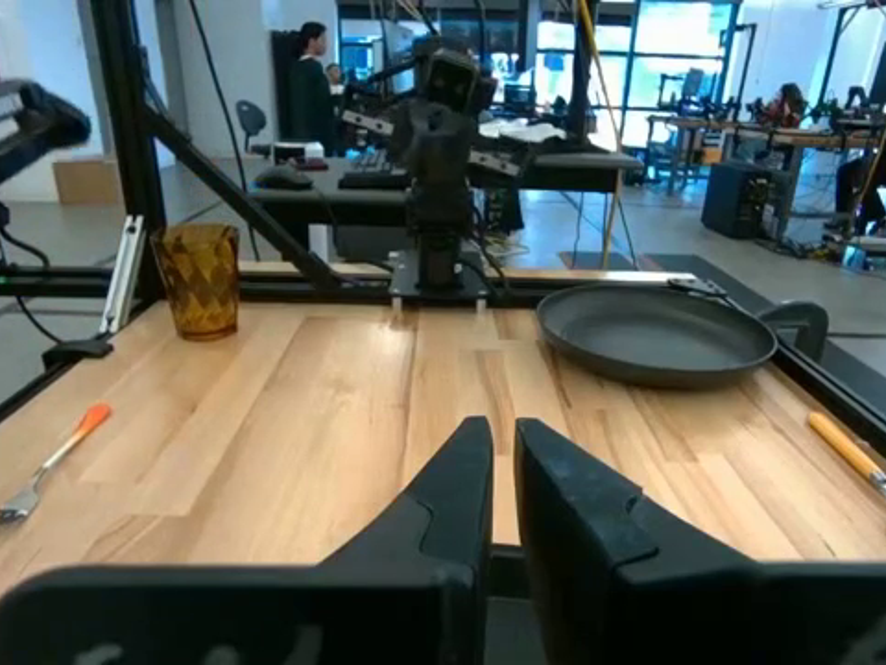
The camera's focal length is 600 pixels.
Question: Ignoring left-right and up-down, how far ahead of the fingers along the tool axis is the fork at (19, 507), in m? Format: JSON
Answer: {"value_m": 0.235}

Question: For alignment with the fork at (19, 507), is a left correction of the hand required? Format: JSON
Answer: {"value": true}

